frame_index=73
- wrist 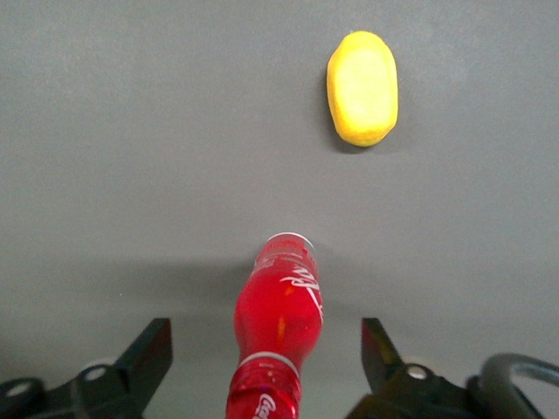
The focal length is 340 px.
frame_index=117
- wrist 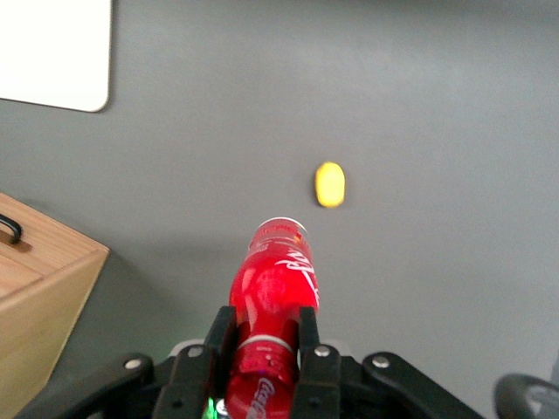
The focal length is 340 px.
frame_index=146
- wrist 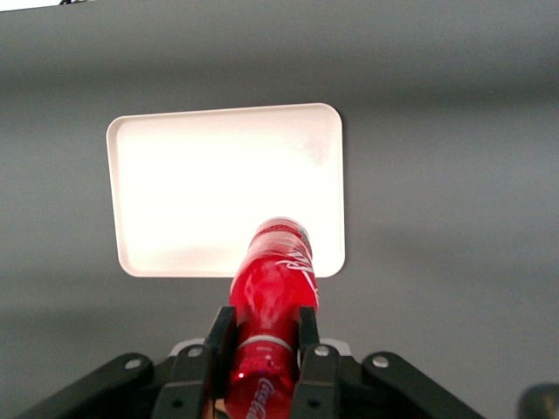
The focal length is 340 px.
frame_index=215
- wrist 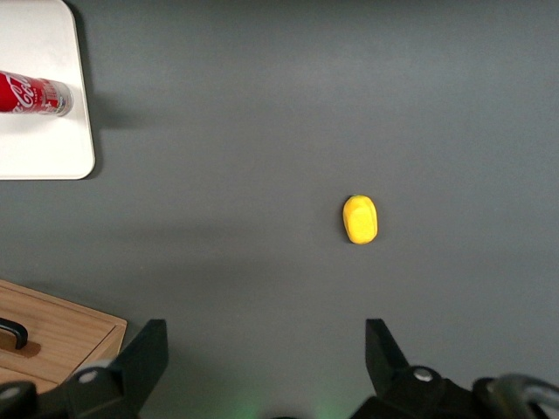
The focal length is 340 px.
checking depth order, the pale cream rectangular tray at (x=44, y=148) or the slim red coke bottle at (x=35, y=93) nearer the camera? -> The slim red coke bottle.
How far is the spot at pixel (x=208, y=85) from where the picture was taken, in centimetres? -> Roughly 51.5 cm.
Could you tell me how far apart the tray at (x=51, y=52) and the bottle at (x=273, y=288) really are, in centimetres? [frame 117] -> Roughly 68.0 cm.
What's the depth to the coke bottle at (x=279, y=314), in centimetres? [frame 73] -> Roughly 15.9 cm.
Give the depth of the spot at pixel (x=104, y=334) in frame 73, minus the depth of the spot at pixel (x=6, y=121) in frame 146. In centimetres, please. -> -24.6 cm.
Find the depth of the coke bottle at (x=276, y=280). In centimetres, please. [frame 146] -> Roughly 16.8 cm.
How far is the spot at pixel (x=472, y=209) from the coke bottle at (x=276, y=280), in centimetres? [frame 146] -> Roughly 44.3 cm.
